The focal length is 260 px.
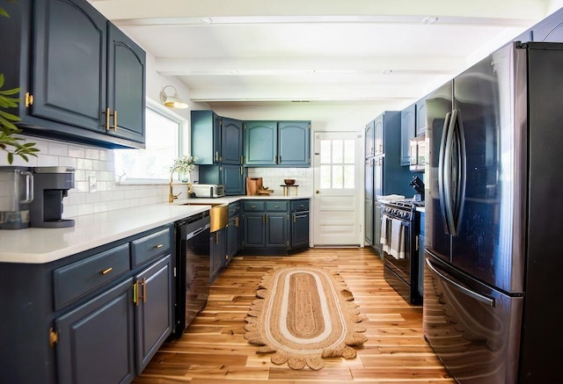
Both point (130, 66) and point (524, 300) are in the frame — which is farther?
point (130, 66)

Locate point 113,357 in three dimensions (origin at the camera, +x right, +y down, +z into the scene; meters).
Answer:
(-0.77, 0.75, 1.20)

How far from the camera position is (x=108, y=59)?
1.68m

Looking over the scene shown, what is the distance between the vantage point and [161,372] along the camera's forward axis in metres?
1.61

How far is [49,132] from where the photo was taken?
4.85 ft

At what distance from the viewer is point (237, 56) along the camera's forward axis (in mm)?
3021

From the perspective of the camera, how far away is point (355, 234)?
4.76m

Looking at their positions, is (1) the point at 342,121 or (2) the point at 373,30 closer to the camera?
(2) the point at 373,30

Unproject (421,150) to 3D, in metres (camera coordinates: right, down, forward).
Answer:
(1.68, -0.49, 3.15)

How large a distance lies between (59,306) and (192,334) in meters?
1.26

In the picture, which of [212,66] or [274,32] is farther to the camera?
[212,66]

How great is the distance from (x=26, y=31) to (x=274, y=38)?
1.98 meters

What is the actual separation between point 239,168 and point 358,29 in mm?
2720

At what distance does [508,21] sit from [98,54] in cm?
299

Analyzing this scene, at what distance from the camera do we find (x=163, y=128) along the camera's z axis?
341 cm

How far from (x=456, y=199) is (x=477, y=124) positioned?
15.9 inches

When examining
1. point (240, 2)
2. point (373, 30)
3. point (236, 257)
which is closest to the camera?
point (240, 2)

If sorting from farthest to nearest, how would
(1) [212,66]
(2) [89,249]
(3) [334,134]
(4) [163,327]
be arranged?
1. (3) [334,134]
2. (1) [212,66]
3. (4) [163,327]
4. (2) [89,249]

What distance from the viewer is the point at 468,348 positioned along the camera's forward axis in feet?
4.62

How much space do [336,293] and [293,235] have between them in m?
1.57

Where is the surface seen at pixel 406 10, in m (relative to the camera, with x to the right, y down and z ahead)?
(0.97, -1.40, 2.03)

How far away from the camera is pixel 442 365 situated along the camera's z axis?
66.5 inches

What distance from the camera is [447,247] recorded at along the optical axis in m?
1.57
